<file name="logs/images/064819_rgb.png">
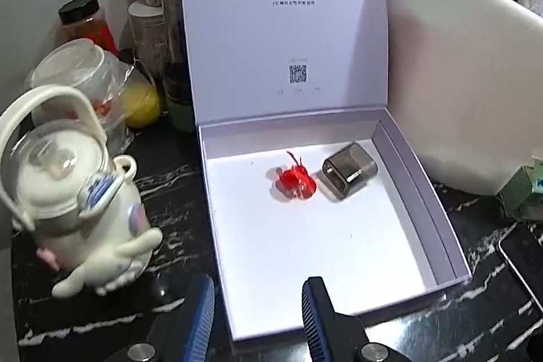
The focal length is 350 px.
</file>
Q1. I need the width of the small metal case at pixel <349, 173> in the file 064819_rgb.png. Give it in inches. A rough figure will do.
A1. 2

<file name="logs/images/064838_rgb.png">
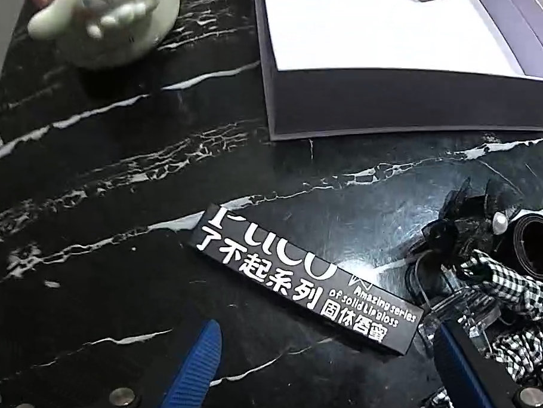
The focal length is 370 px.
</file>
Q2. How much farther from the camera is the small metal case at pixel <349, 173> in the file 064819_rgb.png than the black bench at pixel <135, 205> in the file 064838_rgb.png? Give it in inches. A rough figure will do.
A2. 7

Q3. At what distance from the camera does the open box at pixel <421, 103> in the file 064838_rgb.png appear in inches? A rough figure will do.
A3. 8

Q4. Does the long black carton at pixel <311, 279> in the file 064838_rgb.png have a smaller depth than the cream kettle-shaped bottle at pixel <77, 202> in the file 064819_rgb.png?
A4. Yes

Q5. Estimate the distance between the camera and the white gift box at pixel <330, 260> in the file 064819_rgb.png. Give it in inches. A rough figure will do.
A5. 14

